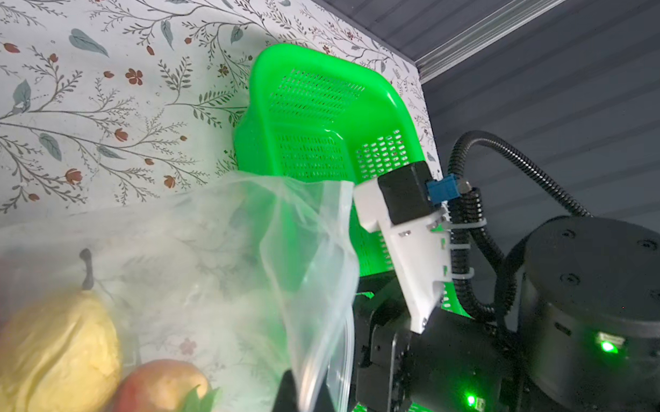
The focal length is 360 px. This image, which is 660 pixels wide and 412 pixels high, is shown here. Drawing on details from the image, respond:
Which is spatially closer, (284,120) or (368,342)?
(368,342)

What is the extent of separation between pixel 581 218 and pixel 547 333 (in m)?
0.056

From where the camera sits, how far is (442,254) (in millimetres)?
223

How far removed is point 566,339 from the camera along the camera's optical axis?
15.2cm

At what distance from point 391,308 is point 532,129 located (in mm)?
622

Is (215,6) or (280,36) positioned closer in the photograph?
(215,6)

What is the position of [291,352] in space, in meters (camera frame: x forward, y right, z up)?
(0.089, -0.010, -0.033)

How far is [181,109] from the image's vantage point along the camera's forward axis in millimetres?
353

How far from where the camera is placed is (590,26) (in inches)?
26.06

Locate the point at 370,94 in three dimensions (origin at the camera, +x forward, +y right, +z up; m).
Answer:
(0.463, 0.050, 0.135)

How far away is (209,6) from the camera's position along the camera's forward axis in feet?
1.360

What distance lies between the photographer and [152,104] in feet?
1.088

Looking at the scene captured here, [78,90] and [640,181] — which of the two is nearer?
[78,90]

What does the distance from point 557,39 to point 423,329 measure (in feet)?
2.292

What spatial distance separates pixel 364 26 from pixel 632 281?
0.685 meters

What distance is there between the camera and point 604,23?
64.9 centimetres

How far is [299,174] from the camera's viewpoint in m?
0.450
